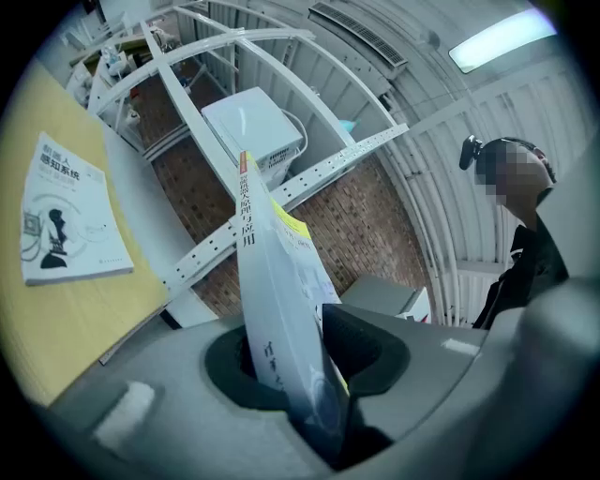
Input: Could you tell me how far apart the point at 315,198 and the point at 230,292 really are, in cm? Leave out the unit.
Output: 96.7
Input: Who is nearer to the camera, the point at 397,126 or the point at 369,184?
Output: point at 397,126
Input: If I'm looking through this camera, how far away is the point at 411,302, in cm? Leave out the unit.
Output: 65.1
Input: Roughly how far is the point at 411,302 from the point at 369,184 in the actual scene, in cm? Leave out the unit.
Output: 112.4
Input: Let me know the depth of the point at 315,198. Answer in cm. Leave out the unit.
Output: 112.2
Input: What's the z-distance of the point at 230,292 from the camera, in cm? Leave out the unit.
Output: 90.5
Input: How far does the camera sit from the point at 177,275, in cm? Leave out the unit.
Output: 28.3
